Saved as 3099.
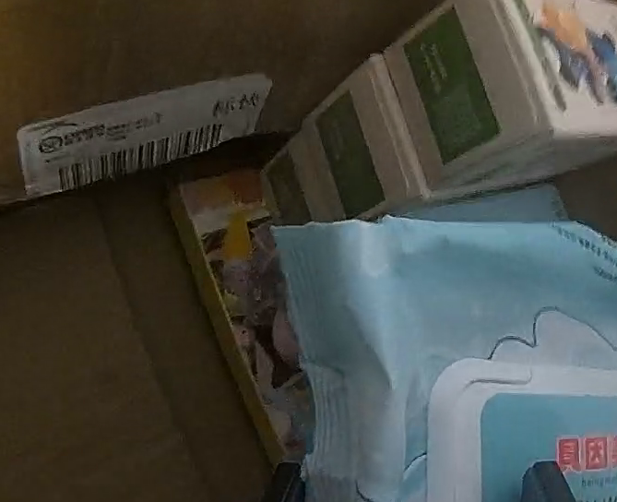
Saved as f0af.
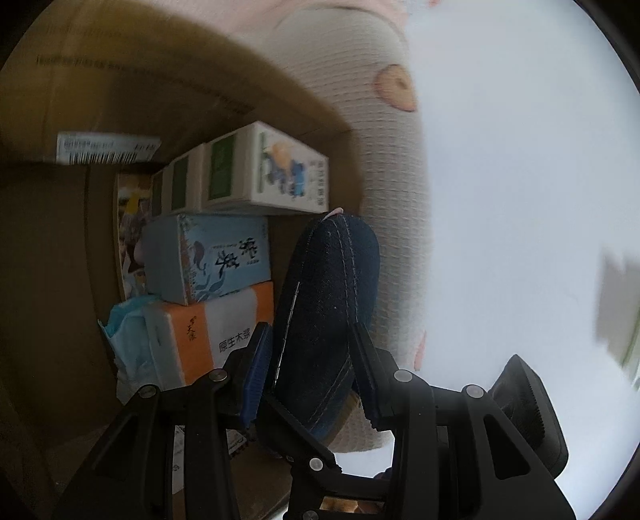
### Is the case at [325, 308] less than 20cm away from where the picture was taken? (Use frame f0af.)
yes

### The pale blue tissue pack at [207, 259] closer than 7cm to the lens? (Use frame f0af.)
no

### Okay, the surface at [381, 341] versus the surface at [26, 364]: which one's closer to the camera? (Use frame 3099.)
The surface at [381, 341].

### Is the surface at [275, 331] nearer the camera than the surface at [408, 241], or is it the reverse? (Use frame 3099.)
The surface at [408, 241] sits closer.

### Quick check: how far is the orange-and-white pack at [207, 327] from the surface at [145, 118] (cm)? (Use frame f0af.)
Best guess: 15.4cm.

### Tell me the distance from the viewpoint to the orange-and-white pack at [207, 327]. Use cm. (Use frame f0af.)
Estimated at 17.1cm.

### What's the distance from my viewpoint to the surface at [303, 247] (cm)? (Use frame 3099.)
Depth: 11.1cm.

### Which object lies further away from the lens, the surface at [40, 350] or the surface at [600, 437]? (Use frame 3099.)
The surface at [40, 350] is further away.

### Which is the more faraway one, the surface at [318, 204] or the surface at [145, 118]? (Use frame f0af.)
My answer is the surface at [318, 204].

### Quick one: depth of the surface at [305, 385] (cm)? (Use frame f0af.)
It's roughly 12.8cm from the lens.

